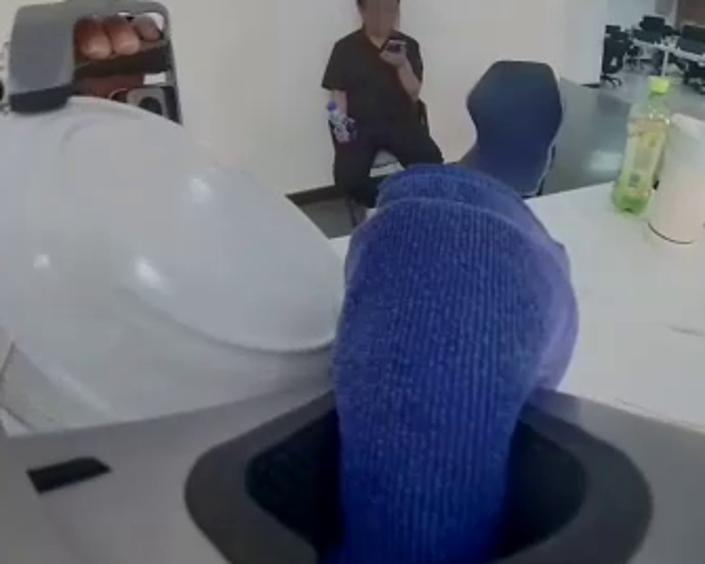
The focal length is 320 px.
What depth would a depth sensor at the camera report for the spot at pixel <676, 262>? Answer in feet. 1.0 feet
How far into the scene is the spot at pixel <323, 203>, counting from the camera? Answer in feet. 6.5 feet
Please give distance of the spot at pixel <323, 203> from the spot at pixel <699, 156>. Answer in feet. 6.2 feet
how far away is the spot at pixel <285, 186> from the camera in this shot
Answer in feet. 6.2 feet
Who is nearer to the camera, the spot at pixel <659, 13> or the spot at pixel <501, 114>? the spot at pixel <501, 114>
From the viewpoint of this shot, is the spot at pixel <699, 156> under 0.3 feet away? Reply YES or NO. NO
